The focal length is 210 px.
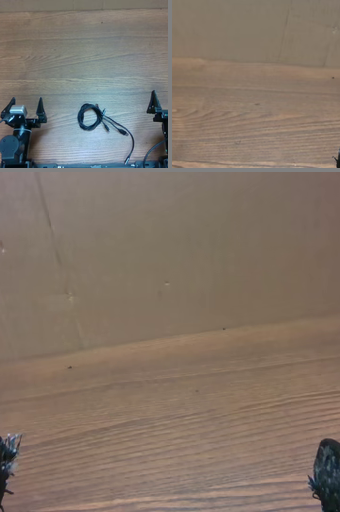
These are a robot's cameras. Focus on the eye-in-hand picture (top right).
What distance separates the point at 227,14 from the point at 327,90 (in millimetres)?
328

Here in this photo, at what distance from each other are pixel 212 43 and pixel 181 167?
1.285 ft

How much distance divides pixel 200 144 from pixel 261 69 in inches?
12.49

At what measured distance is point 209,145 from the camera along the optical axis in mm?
317

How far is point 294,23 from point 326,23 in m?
0.094

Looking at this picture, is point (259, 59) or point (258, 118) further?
point (259, 59)

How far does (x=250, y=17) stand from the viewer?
1.866 ft

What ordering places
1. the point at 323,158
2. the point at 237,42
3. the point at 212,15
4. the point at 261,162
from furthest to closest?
the point at 237,42
the point at 212,15
the point at 323,158
the point at 261,162

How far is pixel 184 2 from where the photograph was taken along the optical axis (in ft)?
1.738

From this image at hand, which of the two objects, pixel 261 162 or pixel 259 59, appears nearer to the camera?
pixel 261 162

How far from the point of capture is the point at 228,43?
596mm

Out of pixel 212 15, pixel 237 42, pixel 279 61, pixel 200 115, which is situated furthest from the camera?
pixel 279 61

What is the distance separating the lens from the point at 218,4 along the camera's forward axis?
1.780ft

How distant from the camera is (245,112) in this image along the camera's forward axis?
1.322 feet

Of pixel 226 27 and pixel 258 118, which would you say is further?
pixel 226 27

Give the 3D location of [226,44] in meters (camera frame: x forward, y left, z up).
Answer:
(0.596, 0.087, 0.114)

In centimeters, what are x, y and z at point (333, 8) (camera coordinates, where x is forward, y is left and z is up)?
(58.3, -21.1, 20.8)

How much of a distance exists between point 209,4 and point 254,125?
352 millimetres

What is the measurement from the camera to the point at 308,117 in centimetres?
41.6

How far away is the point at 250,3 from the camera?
552 millimetres

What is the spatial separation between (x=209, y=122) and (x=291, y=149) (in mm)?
148

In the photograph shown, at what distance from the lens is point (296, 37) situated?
24.05 inches

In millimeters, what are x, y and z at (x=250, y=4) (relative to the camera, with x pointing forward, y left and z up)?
(552, 16, 212)
